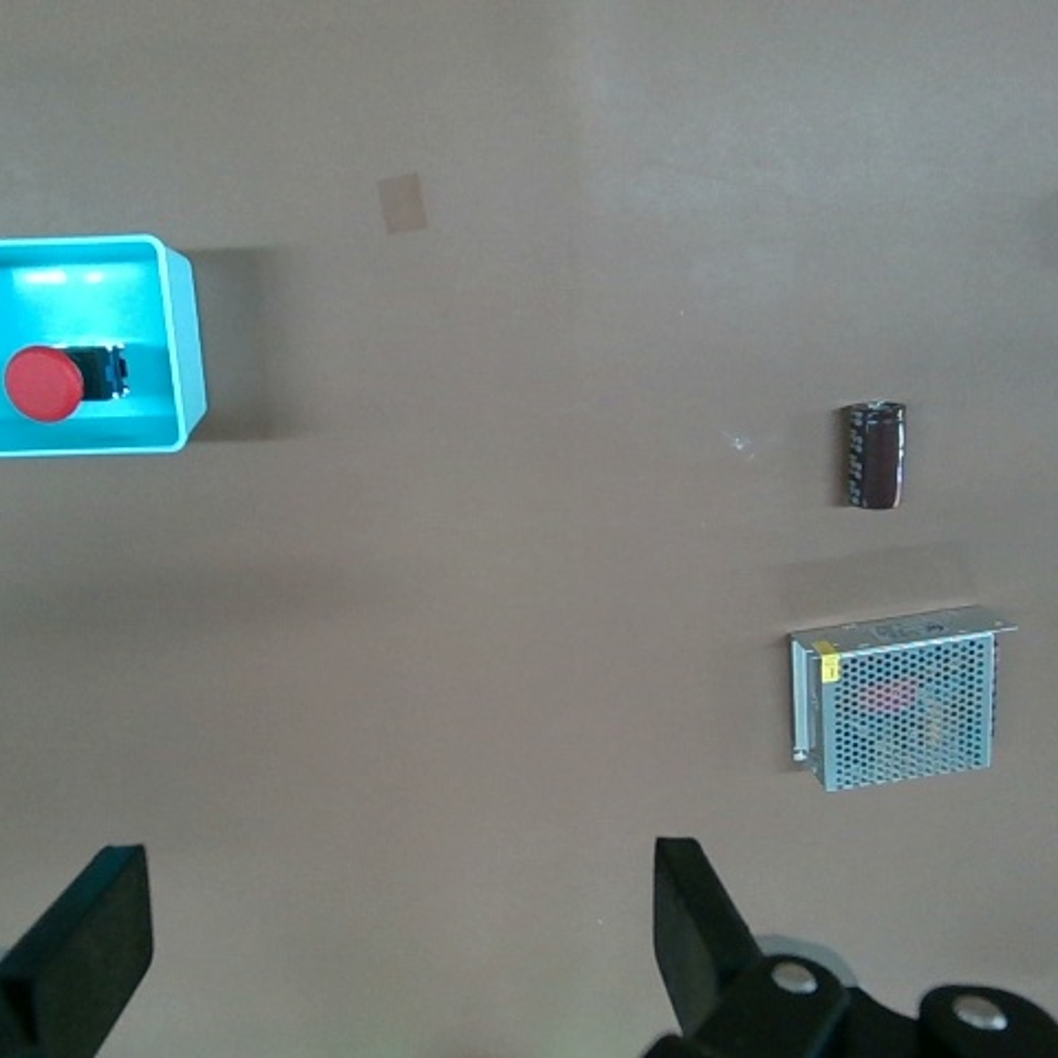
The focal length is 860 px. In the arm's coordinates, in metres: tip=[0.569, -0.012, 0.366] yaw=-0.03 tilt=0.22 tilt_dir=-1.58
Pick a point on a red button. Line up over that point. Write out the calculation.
Red button: pixel (40, 375)
Spot straight below the gripper: (439, 457)
Error right in the picture ~ -0.193 m
Error up in the picture ~ 0.064 m
Picture right, in the arm's axes = (cos(yaw), sin(yaw)) = (cos(-0.03), sin(-0.03)) = (1.000, -0.030)
Picture up, in the arm's axes = (-sin(yaw), cos(yaw)) = (0.030, 1.000)
Move = error right * picture right + error up * picture up = -0.193 * (1.000, -0.030) + 0.064 * (0.030, 1.000) = (-0.191, 0.070) m
New position = tip + move = (0.569, -0.012) + (-0.191, 0.070) = (0.378, 0.058) m
Length of the move = sqrt((-0.191)**2 + 0.070**2) = 0.203 m
Already lined up (within 0.02 m)? 0.203 >= 0.02, so no
